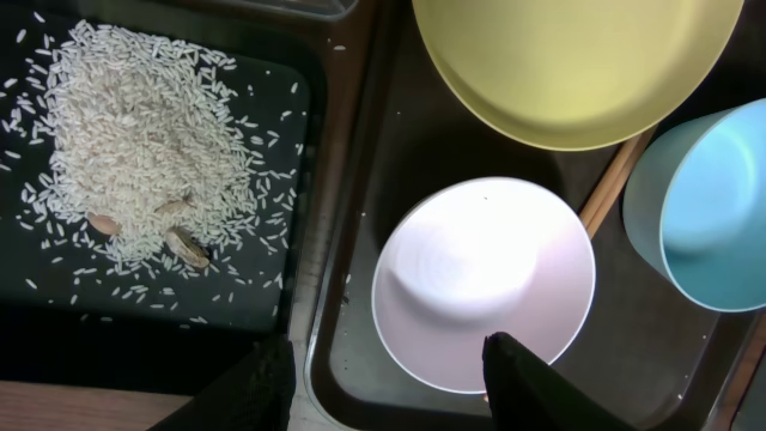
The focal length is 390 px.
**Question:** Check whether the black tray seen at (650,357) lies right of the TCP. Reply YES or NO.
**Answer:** YES.

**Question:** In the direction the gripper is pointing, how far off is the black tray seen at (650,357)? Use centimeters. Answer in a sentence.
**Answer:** The approach depth from the fingertips to the black tray seen at (650,357) is about 13.5 centimetres.

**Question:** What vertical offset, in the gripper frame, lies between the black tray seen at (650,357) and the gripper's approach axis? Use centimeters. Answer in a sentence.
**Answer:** The up/down offset of the black tray seen at (650,357) from the tool axis, in the gripper's own frame, is 14.2 centimetres down.

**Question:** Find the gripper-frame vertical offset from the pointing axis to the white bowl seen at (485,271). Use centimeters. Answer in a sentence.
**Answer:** The TCP, moving up or down in the gripper frame to center on the white bowl seen at (485,271), needs to go 6.7 centimetres down.

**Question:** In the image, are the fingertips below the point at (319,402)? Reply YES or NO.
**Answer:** NO.

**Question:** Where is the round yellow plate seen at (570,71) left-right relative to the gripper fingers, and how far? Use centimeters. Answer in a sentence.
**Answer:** The left-right offset of the round yellow plate seen at (570,71) with respect to the end effector is 10.8 centimetres to the right.

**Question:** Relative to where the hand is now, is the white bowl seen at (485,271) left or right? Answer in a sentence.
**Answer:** In this image, the white bowl seen at (485,271) sits on the gripper's right.

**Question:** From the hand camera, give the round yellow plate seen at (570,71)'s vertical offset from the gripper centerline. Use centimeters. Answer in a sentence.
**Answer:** From the hand camera's perspective, the round yellow plate seen at (570,71) is offset from the gripper centerline by 4.9 centimetres up.

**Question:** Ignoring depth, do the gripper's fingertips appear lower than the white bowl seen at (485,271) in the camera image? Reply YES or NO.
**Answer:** YES.

